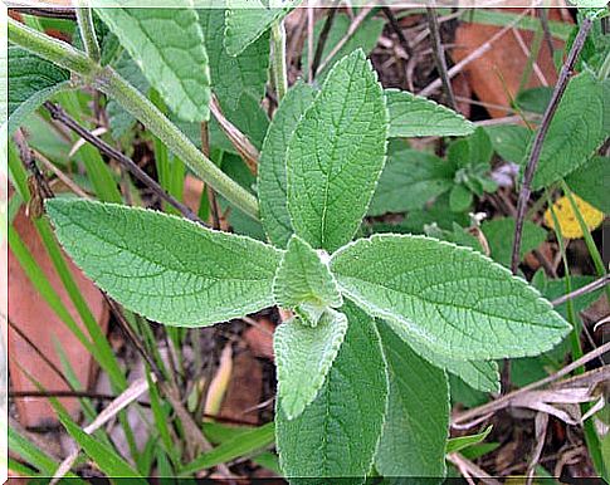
Jaw opening for the green leaf located at x=447, y=298?
=> 1.2 inches
How long is the green leaf located at x=447, y=298, as best you can tell?
=> 2.8 inches
Any idea how wide the yellow leaf located at x=571, y=219 is?
=> 0.8 inches
What's the 3D distance the green leaf located at x=447, y=298 to the plant stem located at x=541, y=136?
=> 4.7 inches
distance from camera to the yellow leaf located at x=571, y=219?
=> 24.5 inches
